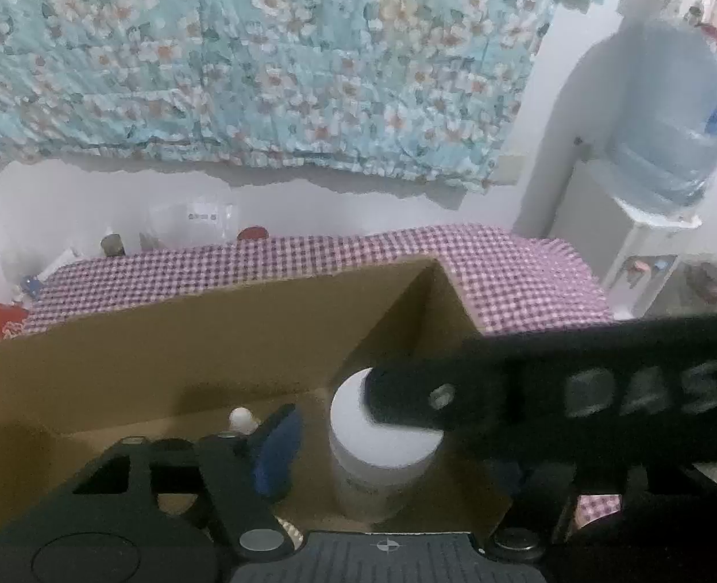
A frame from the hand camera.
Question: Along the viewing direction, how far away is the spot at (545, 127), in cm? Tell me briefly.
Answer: Approximately 82.4 centimetres.

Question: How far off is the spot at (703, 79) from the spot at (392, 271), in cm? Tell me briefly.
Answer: approx 74.5 centimetres

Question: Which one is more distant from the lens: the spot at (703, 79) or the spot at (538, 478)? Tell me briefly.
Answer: My answer is the spot at (703, 79).

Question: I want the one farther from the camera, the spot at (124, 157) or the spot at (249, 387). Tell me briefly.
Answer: The spot at (124, 157), by depth.

